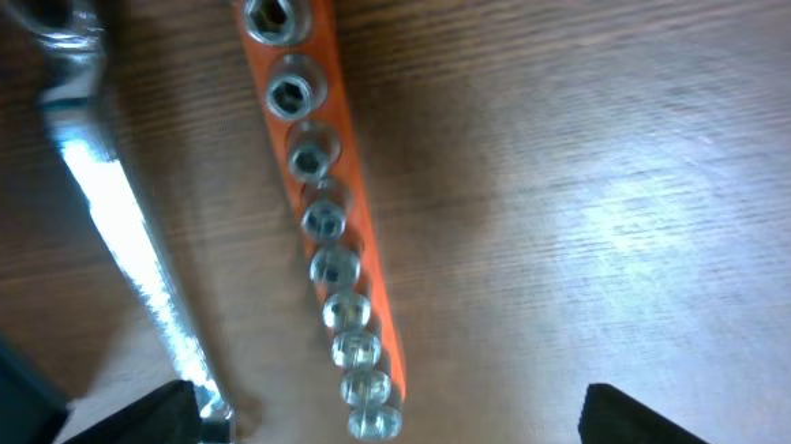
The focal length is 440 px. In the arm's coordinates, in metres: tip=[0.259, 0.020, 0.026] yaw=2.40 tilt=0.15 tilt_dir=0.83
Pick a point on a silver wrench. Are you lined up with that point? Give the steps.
Silver wrench: pixel (72, 42)
Going straight down, the gripper lands at: (388, 313)
Error right in the image ≈ -0.061 m
Error up in the image ≈ 0.067 m
Image right, in the arm's axes = (cos(yaw), sin(yaw)) = (cos(2.40), sin(2.40)) = (-0.737, 0.675)
Image up, in the arm's axes = (-sin(yaw), cos(yaw)) = (-0.675, -0.737)
Move = error right · image right + error up · image up = -0.061 · (-0.737, 0.675) + 0.067 · (-0.675, -0.737) = (0.000, -0.091) m
Target = tip + move = (0.259, 0.020) + (0.000, -0.091) = (0.259, -0.071) m
Distance to move = √(0.000² + (-0.091)²) = 0.091 m
Lined up (within 0.02 m)? 0.091 ≥ 0.02, so no
